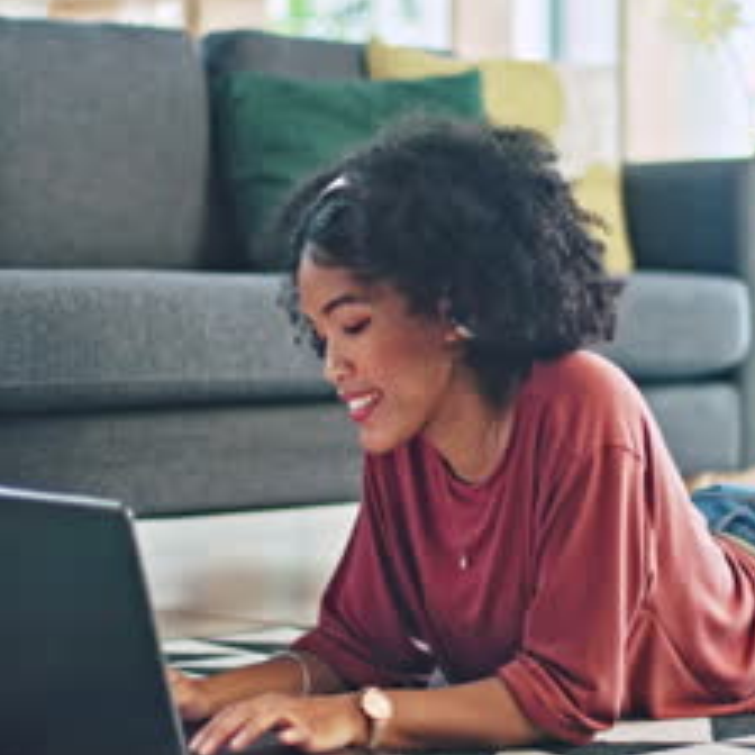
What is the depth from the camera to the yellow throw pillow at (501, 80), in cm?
387.3
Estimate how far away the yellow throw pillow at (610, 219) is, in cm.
380.5
